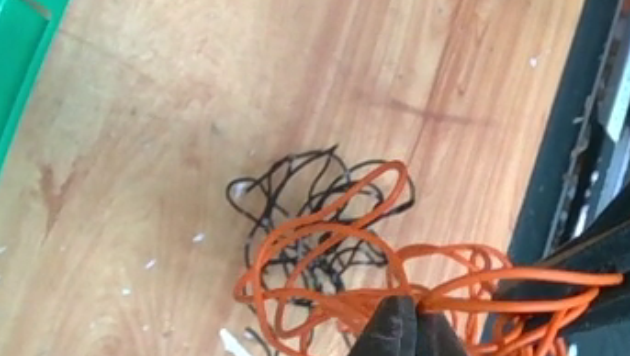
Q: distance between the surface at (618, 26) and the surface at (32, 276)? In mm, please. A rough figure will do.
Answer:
311 millimeters
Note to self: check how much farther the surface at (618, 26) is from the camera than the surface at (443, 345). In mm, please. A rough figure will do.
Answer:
298 millimeters
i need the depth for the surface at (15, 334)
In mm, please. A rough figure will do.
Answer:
299 millimeters
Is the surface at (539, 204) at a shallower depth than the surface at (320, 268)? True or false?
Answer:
False
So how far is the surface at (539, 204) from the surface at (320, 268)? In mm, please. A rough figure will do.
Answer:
128 millimeters
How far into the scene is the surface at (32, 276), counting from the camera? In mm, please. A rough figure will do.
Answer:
302 millimeters
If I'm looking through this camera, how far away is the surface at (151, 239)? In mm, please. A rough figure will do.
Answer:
319 millimeters
